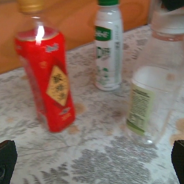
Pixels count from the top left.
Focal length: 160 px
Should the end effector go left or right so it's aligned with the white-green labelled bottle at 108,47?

I'm going with right.

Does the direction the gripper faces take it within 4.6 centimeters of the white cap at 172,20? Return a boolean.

false

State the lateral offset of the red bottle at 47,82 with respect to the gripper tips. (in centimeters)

That's 6.5 centimeters to the left.

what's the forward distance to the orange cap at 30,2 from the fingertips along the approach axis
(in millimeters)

Around 137 millimeters to go.

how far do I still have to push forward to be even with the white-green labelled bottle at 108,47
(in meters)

Something like 0.252 meters.

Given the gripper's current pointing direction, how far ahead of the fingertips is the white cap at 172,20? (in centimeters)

The white cap at 172,20: 11.0 centimeters.

